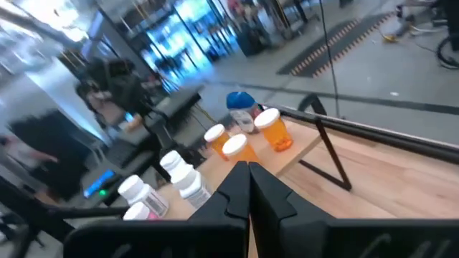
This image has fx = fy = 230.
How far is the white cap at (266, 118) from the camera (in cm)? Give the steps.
True span ≈ 4.6 cm
Endpoints: (254, 124), (279, 112)
Span in the image = √((279 − 254)² + (124 − 112)²) = 28 px
Depth = focal length × true span / span in the image = 230 × 4.6 / 28 = 37.8 cm
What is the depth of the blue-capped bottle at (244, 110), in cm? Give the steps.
True span ≈ 5.7 cm
Endpoints: (234, 119), (256, 102)
Span in the image = √((256 − 234)² + (119 − 102)²) = 28 px
Depth = focal length × true span / span in the image = 230 × 5.7 / 28 = 46.8 cm
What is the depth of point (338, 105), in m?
2.157
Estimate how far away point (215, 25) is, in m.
4.576
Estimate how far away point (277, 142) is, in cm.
39.9
